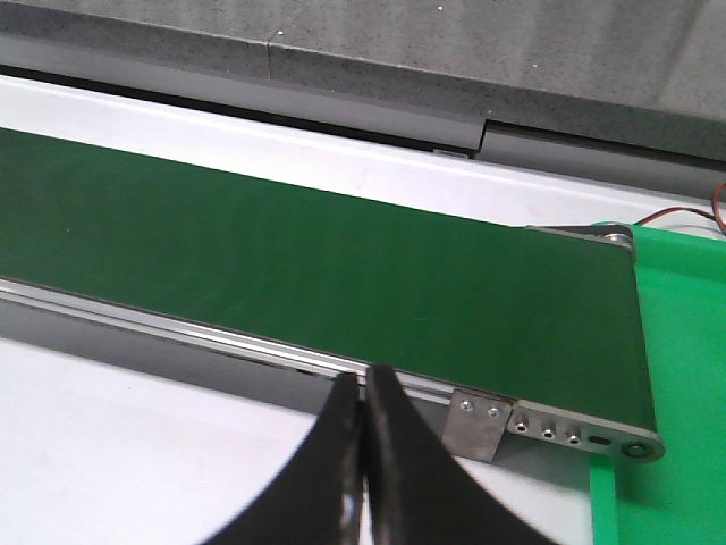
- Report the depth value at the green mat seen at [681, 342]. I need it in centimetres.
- Roughly 43.0 centimetres.
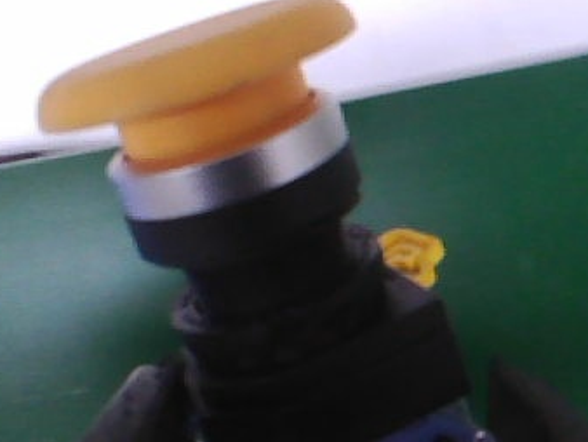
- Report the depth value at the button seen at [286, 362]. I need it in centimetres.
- Roughly 10.8 centimetres.
